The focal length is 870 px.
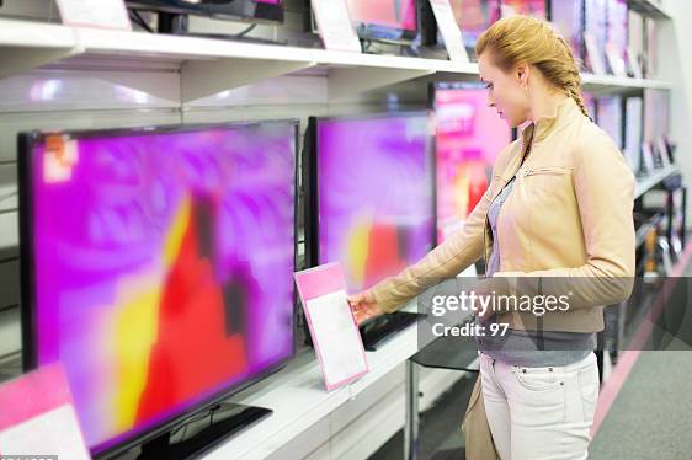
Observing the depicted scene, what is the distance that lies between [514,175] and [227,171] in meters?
0.61

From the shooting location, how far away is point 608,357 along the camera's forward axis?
14.5 ft

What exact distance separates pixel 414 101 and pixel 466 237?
1434 millimetres

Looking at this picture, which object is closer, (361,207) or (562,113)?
(562,113)

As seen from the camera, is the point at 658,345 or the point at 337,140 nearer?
the point at 337,140

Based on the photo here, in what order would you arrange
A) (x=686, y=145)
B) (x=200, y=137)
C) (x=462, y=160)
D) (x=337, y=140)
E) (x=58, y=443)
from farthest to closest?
(x=686, y=145) > (x=462, y=160) > (x=337, y=140) > (x=200, y=137) > (x=58, y=443)

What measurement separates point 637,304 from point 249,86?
13.5 feet

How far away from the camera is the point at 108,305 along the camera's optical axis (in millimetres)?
1431

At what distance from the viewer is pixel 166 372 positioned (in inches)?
63.1

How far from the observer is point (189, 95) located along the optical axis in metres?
2.02

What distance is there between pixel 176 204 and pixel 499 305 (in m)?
0.72

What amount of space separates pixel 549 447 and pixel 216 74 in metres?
1.08

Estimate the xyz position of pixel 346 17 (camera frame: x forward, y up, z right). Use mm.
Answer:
(2105, 515, 2)

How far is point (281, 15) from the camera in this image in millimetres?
2038

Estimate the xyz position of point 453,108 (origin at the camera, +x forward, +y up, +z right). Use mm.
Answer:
(3090, 432, 383)

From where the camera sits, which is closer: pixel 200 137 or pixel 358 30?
pixel 200 137

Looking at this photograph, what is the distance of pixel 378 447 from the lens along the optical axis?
327 cm

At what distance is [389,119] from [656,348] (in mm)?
3056

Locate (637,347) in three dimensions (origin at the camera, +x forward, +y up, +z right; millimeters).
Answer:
(4907, -665, 1647)

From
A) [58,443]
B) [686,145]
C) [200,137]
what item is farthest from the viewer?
[686,145]

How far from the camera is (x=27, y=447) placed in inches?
46.7

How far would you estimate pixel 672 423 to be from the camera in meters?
3.79

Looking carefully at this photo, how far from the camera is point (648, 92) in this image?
7290 millimetres
